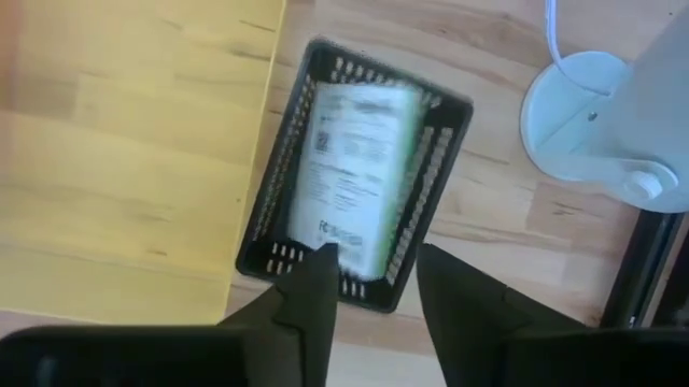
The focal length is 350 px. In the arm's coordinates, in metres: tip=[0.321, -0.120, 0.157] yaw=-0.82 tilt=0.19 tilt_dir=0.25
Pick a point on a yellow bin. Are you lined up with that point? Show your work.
Yellow bin: at (135, 75)
Spot straight below the gripper: (339, 177)
Offset right in the picture ≈ -0.147 m
Offset up in the picture ≈ 0.076 m
Picture right, in the arm's axes = (cos(yaw), sin(yaw)) = (cos(-0.82), sin(-0.82)) = (0.682, -0.731)
Picture up, in the arm's axes = (-sin(yaw), cos(yaw)) = (0.731, 0.682)
Move = offset right * picture right + offset up * picture up = -0.147 * (0.682, -0.731) + 0.076 * (0.731, 0.682) = (-0.045, 0.159) m
Target = tip + move = (0.321, -0.120) + (-0.045, 0.159) = (0.276, 0.039) m
Distance to move = sqrt((-0.045)^2 + 0.159^2) = 0.165 m
Lined up (within 0.02 m)? 0.165 >= 0.02, so no
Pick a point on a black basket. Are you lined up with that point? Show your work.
Black basket: at (438, 140)
Spot straight below the gripper: (339, 177)
Offset right in the picture ≈ 0.068 m
Offset up in the picture ≈ 0.031 m
Picture right, in the arm's axes = (cos(yaw), sin(yaw)) = (cos(-0.82), sin(-0.82)) = (0.682, -0.731)
Picture up, in the arm's axes = (-sin(yaw), cos(yaw)) = (0.731, 0.682)
Move = offset right * picture right + offset up * picture up = 0.068 * (0.682, -0.731) + 0.031 * (0.731, 0.682) = (0.069, -0.029) m
Target = tip + move = (0.321, -0.120) + (0.069, -0.029) = (0.390, -0.149) m
Distance to move = sqrt(0.069^2 + (-0.029)^2) = 0.075 m
Lined up (within 0.02 m)? 0.075 >= 0.02, so no
